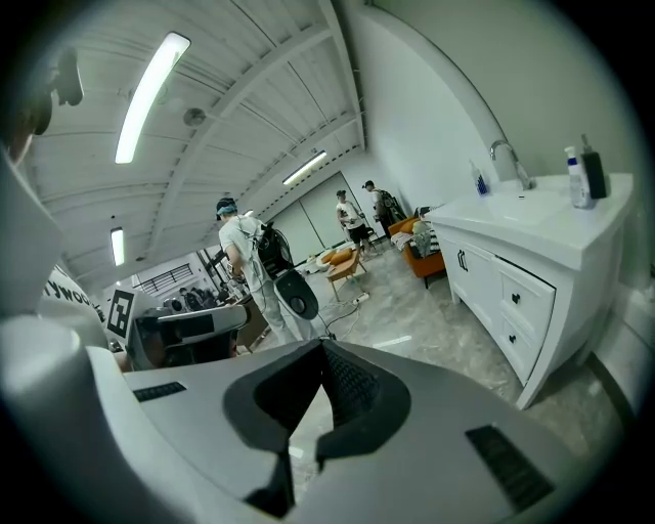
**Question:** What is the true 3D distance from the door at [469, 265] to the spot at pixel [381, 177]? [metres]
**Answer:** 4.35m

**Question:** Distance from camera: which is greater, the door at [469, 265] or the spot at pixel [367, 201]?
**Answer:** The spot at pixel [367, 201]

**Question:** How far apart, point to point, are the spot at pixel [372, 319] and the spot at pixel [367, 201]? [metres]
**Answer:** 3.84m

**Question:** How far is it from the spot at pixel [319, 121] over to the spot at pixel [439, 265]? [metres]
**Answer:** 3.08m

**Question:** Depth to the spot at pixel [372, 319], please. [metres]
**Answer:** 1.56m

